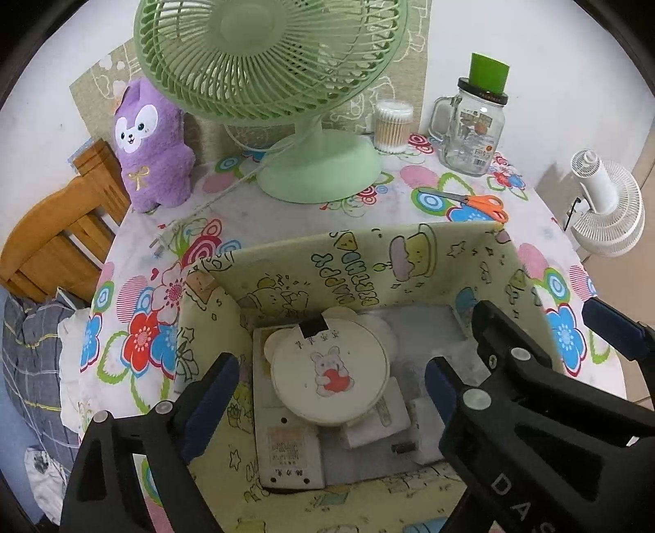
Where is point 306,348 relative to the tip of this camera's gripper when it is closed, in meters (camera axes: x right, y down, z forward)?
(-0.015, 0.004, 0.026)

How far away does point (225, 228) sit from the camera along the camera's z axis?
27.7cm

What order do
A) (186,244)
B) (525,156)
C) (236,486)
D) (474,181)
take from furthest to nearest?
(525,156) > (474,181) > (186,244) > (236,486)

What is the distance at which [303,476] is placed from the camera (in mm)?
129

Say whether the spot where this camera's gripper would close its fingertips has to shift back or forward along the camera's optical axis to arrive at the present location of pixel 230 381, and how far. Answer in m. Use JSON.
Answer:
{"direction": "back", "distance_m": 0.031}

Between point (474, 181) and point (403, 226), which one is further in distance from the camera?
point (474, 181)

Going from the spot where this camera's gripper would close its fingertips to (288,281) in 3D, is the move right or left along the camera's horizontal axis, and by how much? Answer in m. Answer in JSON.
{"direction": "left", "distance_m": 0.025}

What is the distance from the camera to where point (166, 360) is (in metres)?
0.199

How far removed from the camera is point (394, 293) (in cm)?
17.5

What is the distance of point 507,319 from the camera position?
0.263ft

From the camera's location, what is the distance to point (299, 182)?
0.287m

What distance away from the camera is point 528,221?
262 mm

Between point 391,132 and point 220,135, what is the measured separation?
0.275 metres

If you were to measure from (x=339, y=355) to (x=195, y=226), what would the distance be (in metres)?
0.253

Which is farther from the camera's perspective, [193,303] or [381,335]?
[381,335]

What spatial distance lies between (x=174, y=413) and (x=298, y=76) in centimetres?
20.6

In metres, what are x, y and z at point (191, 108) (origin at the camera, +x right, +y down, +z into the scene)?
(-0.127, -0.163, 0.160)

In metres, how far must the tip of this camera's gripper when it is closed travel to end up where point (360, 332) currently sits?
0.038

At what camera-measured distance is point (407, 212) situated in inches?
10.66

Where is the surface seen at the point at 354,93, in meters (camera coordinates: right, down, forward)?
(0.020, -0.164, 0.167)

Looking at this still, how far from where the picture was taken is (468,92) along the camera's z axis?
0.688ft

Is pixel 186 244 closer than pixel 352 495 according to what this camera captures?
No

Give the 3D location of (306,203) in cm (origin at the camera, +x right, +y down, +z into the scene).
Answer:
(-2.8, -9.9, 28.5)

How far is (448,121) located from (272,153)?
26.1cm

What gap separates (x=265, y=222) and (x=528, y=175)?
0.686m

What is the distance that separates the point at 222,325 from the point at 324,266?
0.071 m

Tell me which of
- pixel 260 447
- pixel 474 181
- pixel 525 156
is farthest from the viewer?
pixel 525 156
